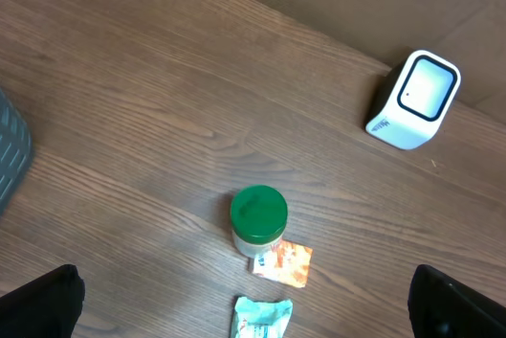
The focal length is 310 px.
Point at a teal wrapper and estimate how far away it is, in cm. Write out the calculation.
Pixel: (260, 322)
Endpoints: (233, 320), (287, 323)
Size in the image = √((287 − 233)² + (323 − 320)²) = 54 px
Actual size ≈ 6.8 cm
Depth = focal length × actual size / size in the image = 310 × 6.8 / 54 = 39.0 cm
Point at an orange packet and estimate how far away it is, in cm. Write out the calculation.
Pixel: (281, 264)
Endpoints: (257, 254), (308, 269)
Size in the image = √((308 − 257)² + (269 − 254)²) = 53 px
Actual size ≈ 7.1 cm
Depth = focal length × actual size / size in the image = 310 × 7.1 / 53 = 41.5 cm
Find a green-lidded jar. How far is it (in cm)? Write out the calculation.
Pixel: (260, 211)
Endpoints: (259, 185), (259, 254)
Size in the image = 254 − 185 = 69 px
Actual size ≈ 8.3 cm
Depth = focal length × actual size / size in the image = 310 × 8.3 / 69 = 37.3 cm
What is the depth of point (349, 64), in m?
0.534
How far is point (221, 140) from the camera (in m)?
0.460
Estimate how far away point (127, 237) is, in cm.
40.5
